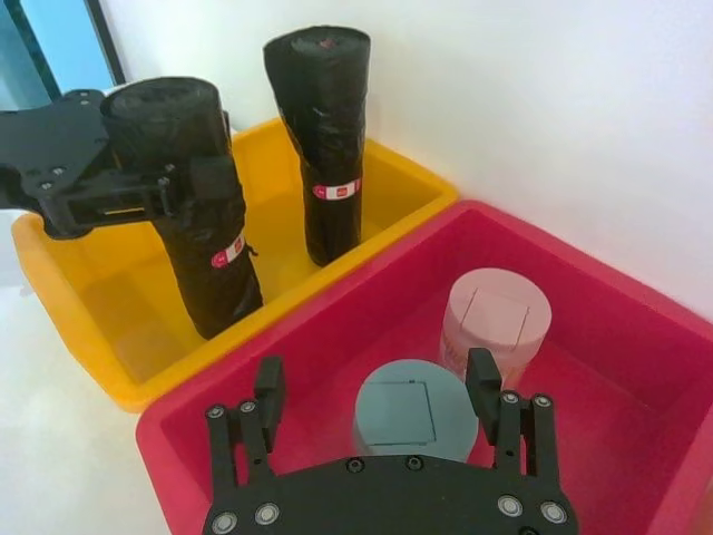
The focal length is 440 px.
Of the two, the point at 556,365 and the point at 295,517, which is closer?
the point at 295,517

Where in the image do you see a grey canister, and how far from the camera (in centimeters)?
(407, 407), 17.5 centimeters

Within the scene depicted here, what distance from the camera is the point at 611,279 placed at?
247 mm

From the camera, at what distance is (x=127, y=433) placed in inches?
9.89

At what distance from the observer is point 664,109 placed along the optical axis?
201 mm

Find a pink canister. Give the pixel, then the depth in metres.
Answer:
(496,318), 0.209 metres

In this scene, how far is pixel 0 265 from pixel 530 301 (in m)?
0.390

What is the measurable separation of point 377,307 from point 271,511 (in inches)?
6.91

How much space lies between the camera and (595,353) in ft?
0.887

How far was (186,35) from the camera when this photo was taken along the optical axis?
0.496 metres

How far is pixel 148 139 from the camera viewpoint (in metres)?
0.175

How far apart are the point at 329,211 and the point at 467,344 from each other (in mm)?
138

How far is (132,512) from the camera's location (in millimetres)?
222

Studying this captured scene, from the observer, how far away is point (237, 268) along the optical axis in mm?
250

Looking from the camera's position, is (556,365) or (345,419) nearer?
(345,419)

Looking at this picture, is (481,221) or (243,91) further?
(243,91)

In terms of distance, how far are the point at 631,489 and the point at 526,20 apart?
0.814 feet

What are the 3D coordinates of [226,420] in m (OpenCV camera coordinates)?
(-0.042, 0.050, 0.142)

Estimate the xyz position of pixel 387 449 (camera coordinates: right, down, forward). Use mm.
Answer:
(11, 68, 163)
